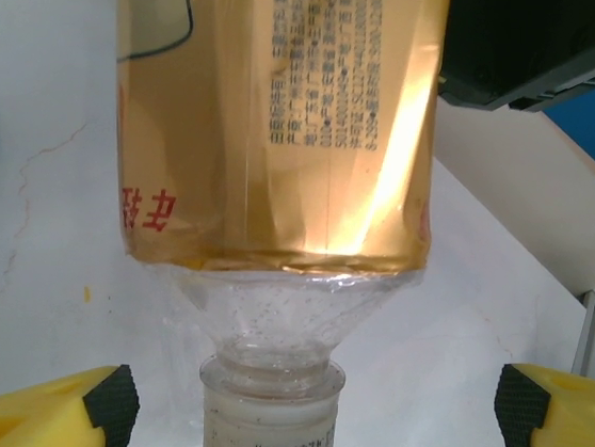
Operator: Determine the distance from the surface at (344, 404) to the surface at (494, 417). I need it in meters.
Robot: 0.157 meters or so.
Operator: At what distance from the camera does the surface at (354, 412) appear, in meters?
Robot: Depth: 0.312 meters.
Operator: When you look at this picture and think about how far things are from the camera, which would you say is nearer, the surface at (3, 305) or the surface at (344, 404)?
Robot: The surface at (3, 305), by the look of it.
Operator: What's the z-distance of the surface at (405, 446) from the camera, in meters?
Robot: Roughly 0.314 meters from the viewpoint.
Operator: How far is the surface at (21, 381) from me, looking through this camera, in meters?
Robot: 0.235 meters.
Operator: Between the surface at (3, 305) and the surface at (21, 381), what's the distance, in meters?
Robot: Looks like 0.048 meters.
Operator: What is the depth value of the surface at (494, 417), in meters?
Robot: The camera is 0.369 meters from the surface at (494, 417).
